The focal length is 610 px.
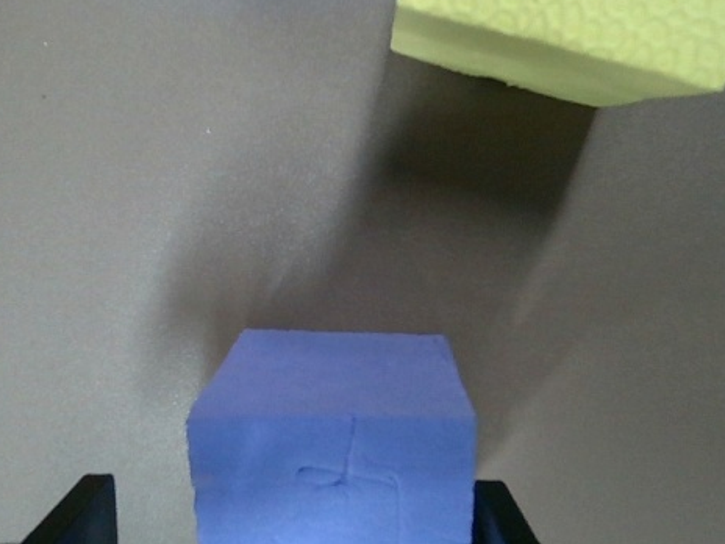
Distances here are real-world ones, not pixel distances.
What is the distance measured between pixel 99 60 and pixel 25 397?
0.365 ft

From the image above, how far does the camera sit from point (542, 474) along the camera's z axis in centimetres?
19.3

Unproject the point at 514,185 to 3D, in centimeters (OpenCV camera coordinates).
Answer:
(4.3, -2.5, 17.5)

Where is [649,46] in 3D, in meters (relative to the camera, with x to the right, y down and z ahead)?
(0.049, -0.039, 0.106)

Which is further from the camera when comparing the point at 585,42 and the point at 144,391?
the point at 144,391

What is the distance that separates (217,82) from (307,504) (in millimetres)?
116

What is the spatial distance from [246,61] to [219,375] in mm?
87

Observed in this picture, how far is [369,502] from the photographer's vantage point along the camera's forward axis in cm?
13.3

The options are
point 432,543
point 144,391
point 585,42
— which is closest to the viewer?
point 585,42

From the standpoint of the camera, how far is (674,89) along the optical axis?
115mm

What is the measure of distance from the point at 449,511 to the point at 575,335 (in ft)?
0.25

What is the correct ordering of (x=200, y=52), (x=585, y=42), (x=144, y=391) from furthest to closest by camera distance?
1. (x=144, y=391)
2. (x=200, y=52)
3. (x=585, y=42)

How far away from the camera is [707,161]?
0.17m

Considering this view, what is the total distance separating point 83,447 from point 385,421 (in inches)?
4.83

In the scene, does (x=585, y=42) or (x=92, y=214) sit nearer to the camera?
(x=585, y=42)

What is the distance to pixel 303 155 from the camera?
17.5 centimetres

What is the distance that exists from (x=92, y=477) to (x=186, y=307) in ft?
0.20

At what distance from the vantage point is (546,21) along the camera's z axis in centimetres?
10.6

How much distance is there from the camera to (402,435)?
12.9 cm

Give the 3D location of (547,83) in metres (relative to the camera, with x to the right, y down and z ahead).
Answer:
(0.045, -0.046, 0.149)

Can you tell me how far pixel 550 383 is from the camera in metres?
0.19

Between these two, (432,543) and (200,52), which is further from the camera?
(200,52)

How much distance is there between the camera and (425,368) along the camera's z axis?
0.16 metres
